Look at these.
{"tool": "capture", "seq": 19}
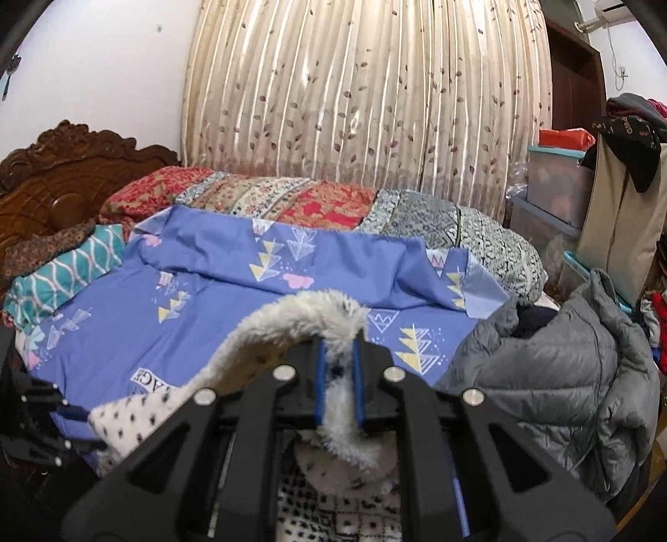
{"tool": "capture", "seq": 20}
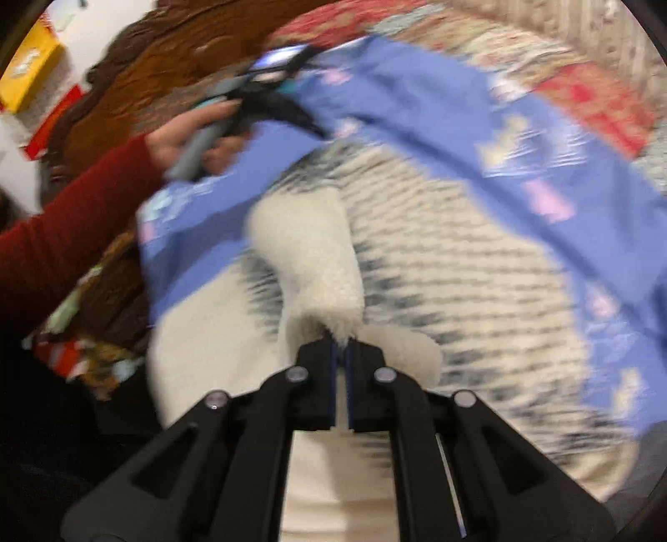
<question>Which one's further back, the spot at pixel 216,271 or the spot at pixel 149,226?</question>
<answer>The spot at pixel 149,226 is deeper.</answer>
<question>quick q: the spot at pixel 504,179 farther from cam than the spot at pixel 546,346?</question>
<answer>Yes</answer>
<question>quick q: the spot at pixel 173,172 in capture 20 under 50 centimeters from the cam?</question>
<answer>Yes</answer>
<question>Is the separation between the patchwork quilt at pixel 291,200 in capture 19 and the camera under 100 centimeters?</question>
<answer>Yes</answer>
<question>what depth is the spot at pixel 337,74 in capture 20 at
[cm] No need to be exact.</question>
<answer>Close to 54 centimeters.</answer>
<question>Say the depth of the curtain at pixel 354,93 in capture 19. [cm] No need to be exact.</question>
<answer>The camera is 113 centimeters from the curtain at pixel 354,93 in capture 19.</answer>
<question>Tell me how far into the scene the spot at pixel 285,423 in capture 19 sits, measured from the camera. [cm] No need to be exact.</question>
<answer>The spot at pixel 285,423 in capture 19 sits about 7 centimeters away.</answer>
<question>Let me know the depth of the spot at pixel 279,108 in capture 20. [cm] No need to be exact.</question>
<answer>It's roughly 22 centimeters from the lens.</answer>
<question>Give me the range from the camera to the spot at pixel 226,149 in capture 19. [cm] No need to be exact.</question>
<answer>Somewhere near 137 centimeters.</answer>
